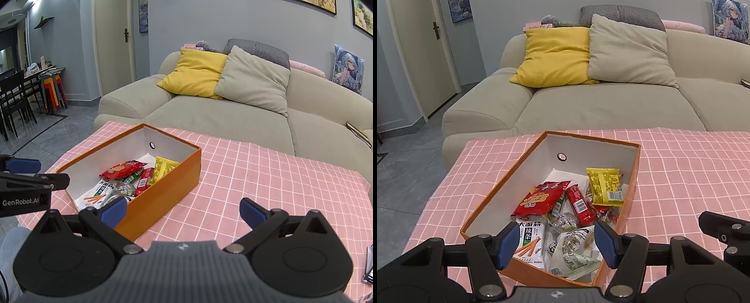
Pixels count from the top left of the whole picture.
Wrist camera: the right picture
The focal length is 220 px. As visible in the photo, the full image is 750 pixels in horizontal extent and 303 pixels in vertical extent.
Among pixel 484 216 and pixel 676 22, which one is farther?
pixel 676 22

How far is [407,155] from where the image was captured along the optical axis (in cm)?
157.7

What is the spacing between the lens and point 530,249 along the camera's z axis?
13.69 inches

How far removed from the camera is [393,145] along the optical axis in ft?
5.93

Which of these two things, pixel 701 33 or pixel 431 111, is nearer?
pixel 701 33

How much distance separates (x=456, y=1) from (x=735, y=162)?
9.608 ft

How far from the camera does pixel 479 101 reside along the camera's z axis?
0.88m

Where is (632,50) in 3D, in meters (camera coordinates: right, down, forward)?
(0.342, -0.503, 0.982)

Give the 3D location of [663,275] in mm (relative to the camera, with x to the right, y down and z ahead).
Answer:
(171, 204, 304)

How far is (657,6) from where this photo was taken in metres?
1.15

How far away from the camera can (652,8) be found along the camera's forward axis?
3.805ft

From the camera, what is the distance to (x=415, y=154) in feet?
5.14

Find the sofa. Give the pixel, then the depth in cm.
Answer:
(615, 113), 77.4 cm

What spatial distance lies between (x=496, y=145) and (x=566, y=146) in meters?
0.29

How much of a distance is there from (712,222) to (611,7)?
137.4 cm

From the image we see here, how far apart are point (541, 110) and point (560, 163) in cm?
40.3

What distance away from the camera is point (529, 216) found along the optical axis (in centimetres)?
41.6

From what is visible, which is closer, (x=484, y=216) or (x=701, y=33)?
(x=484, y=216)
